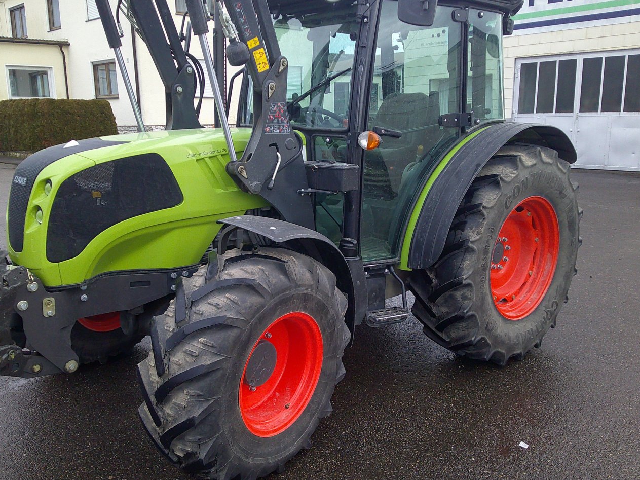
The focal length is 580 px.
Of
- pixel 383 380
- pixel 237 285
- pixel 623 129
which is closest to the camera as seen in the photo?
pixel 237 285

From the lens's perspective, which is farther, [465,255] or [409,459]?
[465,255]

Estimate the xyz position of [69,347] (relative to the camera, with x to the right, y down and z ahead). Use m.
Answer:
(-1.13, 0.49, 2.60)

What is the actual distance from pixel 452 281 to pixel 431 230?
12.2 inches

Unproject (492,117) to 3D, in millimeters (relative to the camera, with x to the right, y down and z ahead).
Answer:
(1172, -831, 3995)

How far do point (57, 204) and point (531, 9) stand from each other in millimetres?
14176

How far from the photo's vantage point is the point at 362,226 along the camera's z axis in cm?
336

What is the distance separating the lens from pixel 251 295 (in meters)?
2.35

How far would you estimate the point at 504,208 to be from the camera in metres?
3.44

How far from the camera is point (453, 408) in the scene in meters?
3.23

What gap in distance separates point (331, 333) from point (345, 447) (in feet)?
1.98

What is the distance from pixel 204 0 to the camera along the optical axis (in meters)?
3.00

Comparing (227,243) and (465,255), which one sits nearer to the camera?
(227,243)

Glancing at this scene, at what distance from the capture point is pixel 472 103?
3764 millimetres

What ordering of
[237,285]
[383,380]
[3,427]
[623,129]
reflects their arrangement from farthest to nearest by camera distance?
[623,129] → [383,380] → [3,427] → [237,285]

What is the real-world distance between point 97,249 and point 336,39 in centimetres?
171

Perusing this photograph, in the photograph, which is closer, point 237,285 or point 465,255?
point 237,285

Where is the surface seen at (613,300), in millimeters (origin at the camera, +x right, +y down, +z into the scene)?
(2519, 519, 5060)

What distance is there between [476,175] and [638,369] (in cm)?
169

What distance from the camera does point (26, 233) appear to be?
99.5 inches

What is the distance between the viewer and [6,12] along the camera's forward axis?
24463 mm

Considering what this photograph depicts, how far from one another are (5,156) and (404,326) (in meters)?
17.7

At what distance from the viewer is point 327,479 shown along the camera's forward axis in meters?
2.60
